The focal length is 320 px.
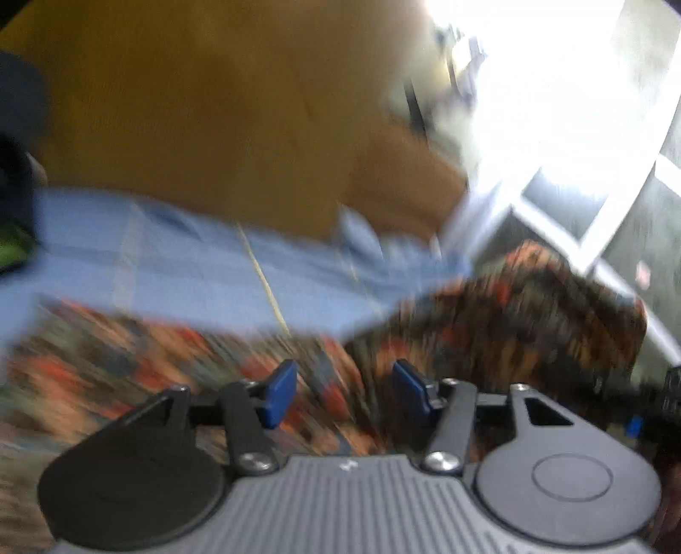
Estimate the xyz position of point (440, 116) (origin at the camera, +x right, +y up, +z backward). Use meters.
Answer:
(0.165, 0.312, -0.485)

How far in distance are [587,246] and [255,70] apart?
69.0cm

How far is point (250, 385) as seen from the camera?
9.9 centimetres

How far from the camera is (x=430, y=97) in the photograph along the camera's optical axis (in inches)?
17.69

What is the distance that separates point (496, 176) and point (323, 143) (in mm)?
471

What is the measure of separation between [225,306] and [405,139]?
0.397m

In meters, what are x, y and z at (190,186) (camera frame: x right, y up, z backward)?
(-0.206, 0.138, -0.359)

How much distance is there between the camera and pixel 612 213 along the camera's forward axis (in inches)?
19.25

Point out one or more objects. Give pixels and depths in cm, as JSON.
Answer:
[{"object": "light blue cloth", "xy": [192, 264], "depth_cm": 31.9}]

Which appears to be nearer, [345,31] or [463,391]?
[463,391]

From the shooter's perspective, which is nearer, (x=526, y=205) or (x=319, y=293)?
(x=319, y=293)

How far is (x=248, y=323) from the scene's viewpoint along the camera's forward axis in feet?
0.952

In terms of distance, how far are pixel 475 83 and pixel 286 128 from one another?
0.359m

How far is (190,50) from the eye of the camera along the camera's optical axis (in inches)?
9.66

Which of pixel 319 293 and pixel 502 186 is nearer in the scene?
pixel 319 293

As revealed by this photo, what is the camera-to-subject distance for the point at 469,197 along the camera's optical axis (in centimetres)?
66.5

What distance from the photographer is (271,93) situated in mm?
333

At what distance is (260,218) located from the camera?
1.450 ft
